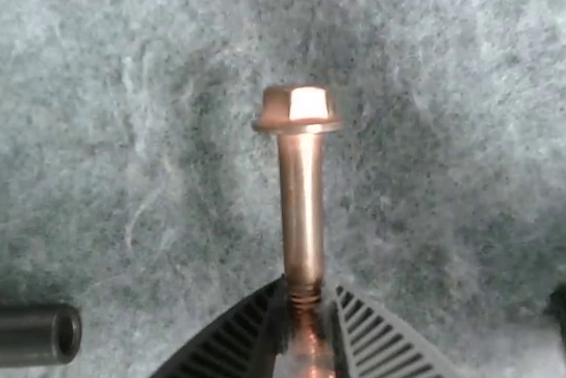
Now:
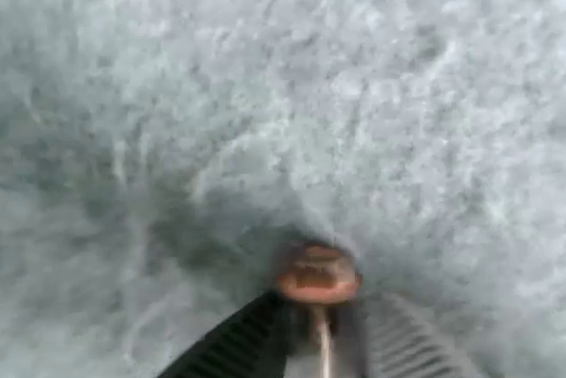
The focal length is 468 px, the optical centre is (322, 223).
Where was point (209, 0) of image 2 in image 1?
out of view
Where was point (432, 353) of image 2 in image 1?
on the gripper
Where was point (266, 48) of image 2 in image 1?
out of view
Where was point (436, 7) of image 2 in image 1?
out of view
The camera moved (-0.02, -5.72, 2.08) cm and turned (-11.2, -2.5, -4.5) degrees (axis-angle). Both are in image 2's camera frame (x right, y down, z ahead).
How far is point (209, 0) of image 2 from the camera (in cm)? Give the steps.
Same point in image 1: out of view, so can't triangulate
Depth ≈ 9.6 cm
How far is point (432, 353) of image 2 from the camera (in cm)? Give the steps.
Same point in image 1: it moves with the camera, so can't triangulate
Depth ≈ 9.2 cm
